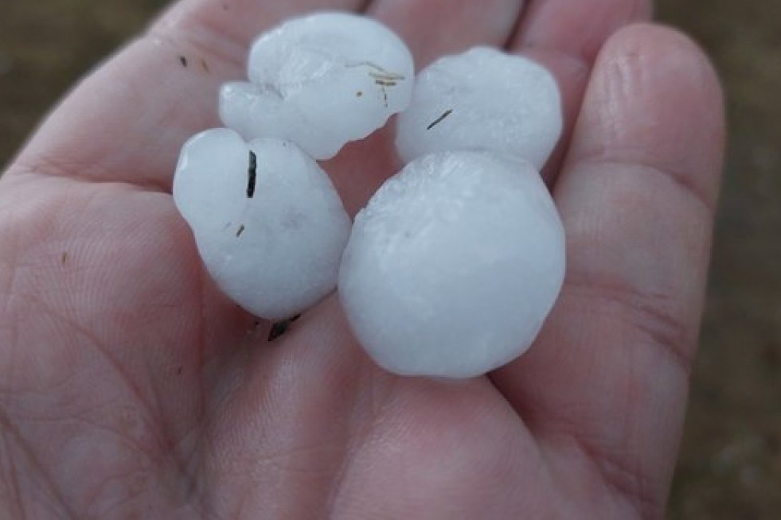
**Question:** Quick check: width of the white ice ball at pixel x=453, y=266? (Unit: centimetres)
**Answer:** 2.8

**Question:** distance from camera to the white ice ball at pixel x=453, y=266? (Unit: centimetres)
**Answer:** 17.9

